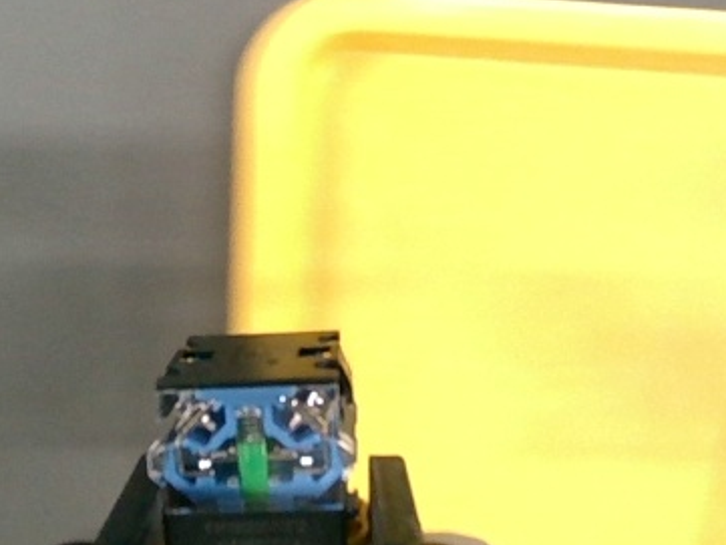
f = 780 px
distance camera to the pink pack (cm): no pink pack in view
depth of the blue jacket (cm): not visible
blue relay in frame: YES
